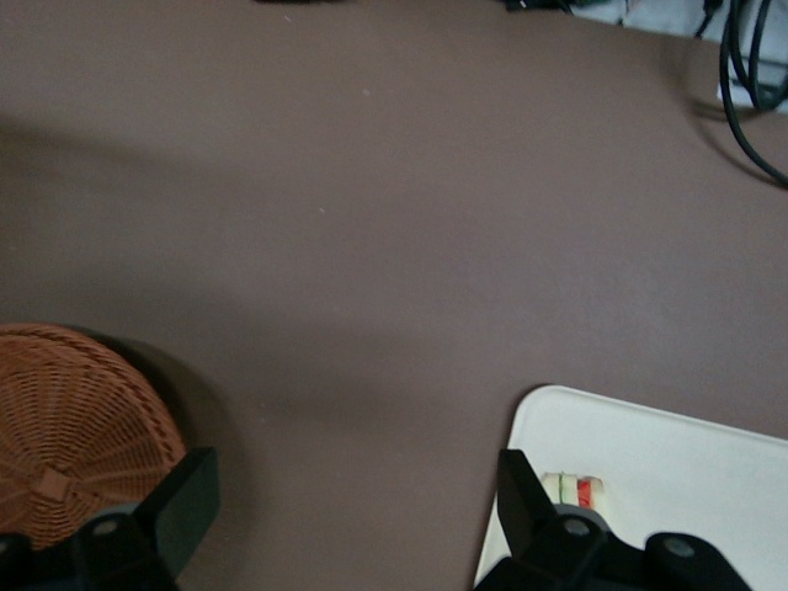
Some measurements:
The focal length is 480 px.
The lateral correction needed for the sandwich seen at column 576, row 488 is to the right.
The lateral correction needed for the basket seen at column 68, row 419 is to the left.
The lateral correction needed for the tray seen at column 690, row 450 is to the right.
Along the tool axis, the sandwich seen at column 576, row 488 sits beyond the tool tip by 22 cm.
